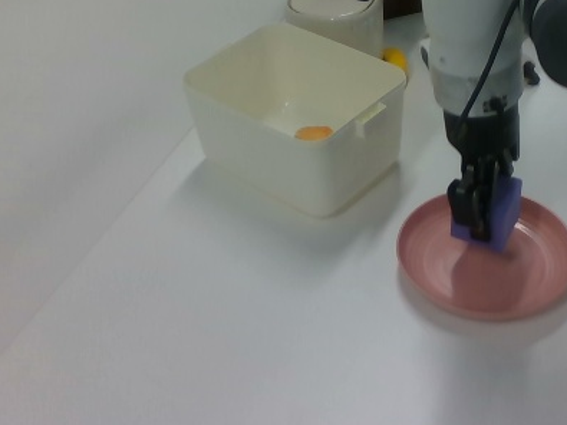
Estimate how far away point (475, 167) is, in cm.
86.3
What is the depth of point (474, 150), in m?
0.85
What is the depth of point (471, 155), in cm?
85.7
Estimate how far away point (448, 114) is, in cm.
84.7
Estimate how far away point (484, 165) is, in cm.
87.4
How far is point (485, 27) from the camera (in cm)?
75.7
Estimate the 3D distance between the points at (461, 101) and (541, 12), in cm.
13.0
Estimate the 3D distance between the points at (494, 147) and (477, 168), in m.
0.03
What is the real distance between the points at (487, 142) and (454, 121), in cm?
3.8
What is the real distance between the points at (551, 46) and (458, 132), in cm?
17.4
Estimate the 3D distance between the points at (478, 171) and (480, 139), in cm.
3.9
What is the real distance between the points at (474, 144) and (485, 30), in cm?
13.4
